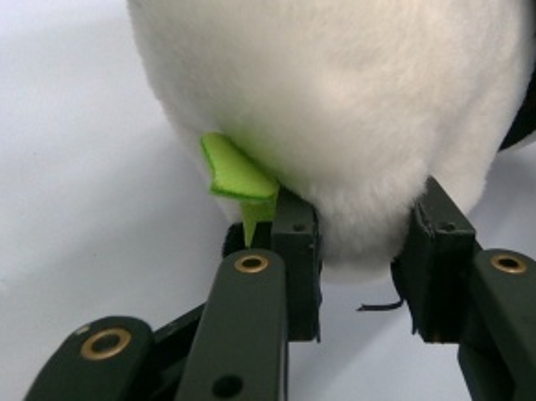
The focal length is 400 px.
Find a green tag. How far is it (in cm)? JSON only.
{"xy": [244, 184], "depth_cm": 8.5}
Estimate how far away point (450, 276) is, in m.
0.077
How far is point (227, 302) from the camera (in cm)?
6.1
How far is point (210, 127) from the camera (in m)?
0.091
